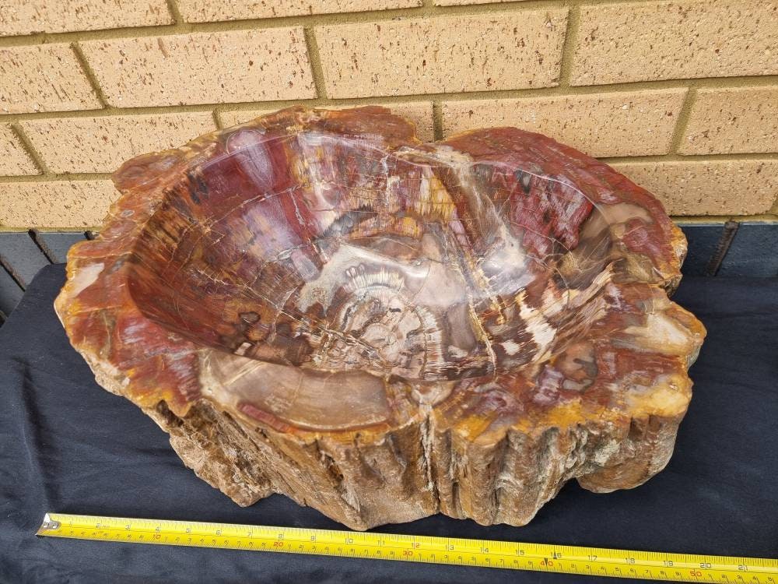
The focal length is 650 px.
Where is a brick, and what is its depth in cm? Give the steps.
Position in the image: (444, 53)
Endpoints: (323, 62), (561, 46)
Span in pixels = sqrt((561 - 323)^2 + (62 - 46)^2) = 239 px
True span ≈ 22.7 cm
Depth = focal length * true span / span in pixels = 650 * 22.7 / 239 = 61.7 cm
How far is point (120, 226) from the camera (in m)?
0.545
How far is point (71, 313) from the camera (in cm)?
48.0
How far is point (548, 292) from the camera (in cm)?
55.4
